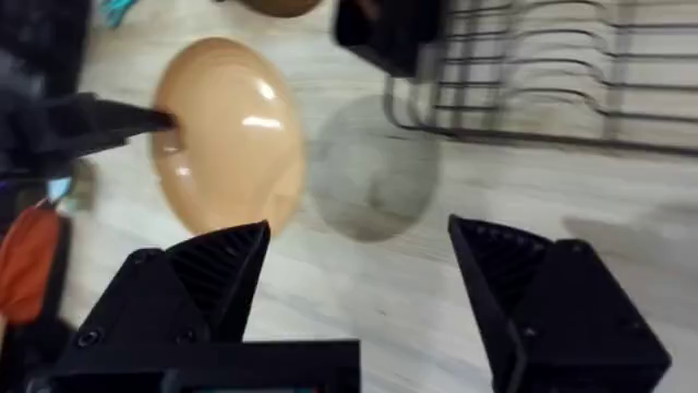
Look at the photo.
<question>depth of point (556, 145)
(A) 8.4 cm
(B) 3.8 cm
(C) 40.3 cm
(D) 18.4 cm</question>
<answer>C</answer>
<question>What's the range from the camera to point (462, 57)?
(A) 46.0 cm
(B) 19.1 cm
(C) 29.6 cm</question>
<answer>A</answer>
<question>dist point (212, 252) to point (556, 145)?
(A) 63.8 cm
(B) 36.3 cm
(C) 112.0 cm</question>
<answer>B</answer>
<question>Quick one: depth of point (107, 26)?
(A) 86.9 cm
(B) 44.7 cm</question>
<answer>A</answer>
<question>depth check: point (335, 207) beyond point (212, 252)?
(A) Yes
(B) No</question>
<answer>A</answer>
